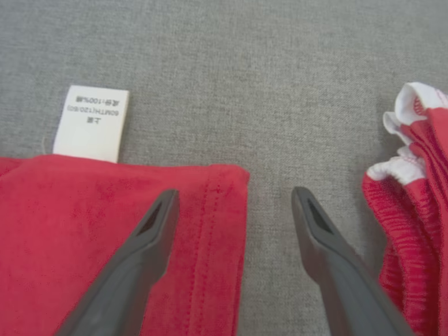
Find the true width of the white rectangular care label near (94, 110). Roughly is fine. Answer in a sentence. The physical width of the white rectangular care label near (94, 110) comes out to 3 centimetres.
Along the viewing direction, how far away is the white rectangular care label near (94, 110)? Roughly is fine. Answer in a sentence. Measured from the camera, the white rectangular care label near (94, 110) is 13 centimetres away.
